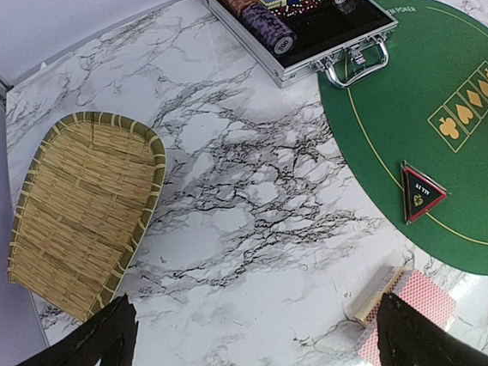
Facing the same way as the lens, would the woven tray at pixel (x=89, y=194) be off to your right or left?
Left
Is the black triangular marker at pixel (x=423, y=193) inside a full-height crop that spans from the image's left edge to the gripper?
No
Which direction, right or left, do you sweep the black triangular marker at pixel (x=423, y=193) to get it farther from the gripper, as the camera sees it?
Right
